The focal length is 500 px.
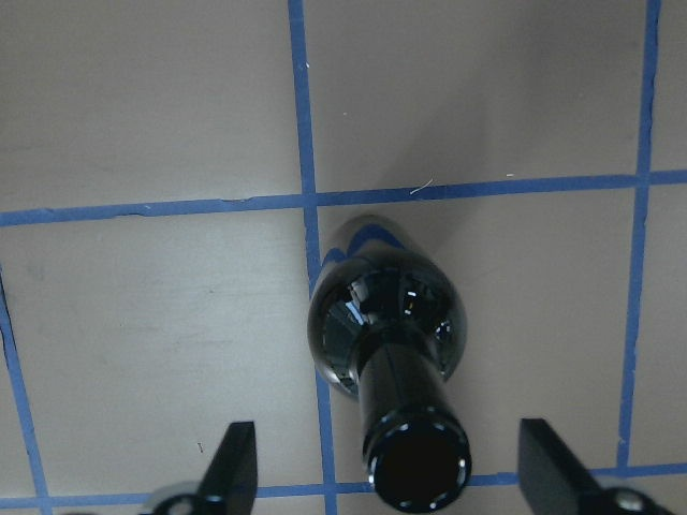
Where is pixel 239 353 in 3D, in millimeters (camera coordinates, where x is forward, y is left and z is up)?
(386, 84, -75)

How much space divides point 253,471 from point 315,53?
0.918 feet

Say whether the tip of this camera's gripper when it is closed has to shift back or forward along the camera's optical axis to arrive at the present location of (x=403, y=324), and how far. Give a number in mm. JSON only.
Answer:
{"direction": "forward", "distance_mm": 35}

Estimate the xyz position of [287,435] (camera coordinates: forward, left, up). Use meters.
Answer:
(0.400, 0.049, -0.144)

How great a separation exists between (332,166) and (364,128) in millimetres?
35

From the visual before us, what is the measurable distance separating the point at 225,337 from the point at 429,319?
220mm

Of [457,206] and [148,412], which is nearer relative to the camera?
[457,206]

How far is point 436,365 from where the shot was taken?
0.171m

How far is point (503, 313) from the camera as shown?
1.240ft

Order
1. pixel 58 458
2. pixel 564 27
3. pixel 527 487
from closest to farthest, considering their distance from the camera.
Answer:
pixel 527 487
pixel 564 27
pixel 58 458

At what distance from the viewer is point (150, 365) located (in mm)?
388

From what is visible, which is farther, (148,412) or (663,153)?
(148,412)

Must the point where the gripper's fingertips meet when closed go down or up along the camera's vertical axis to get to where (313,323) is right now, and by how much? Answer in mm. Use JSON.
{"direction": "up", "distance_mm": 28}

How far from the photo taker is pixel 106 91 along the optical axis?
13.56 inches

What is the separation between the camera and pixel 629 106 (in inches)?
13.62

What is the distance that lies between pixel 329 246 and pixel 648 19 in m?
0.268

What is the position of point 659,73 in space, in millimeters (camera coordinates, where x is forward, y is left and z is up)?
(341, -215, 127)

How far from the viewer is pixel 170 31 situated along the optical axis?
1.103 ft

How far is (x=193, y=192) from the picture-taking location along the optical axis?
0.359 meters

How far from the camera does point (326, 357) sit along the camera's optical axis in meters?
0.215

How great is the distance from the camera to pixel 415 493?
129 mm

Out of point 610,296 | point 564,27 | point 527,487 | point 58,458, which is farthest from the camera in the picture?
point 58,458

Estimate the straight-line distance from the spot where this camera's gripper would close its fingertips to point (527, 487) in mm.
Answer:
44

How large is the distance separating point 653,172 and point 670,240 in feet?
0.176

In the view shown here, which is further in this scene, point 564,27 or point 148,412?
point 148,412

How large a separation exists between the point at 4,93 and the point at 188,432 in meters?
0.285

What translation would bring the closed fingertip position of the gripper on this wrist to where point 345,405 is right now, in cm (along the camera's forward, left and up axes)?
(23.4, 1.4, -6.0)
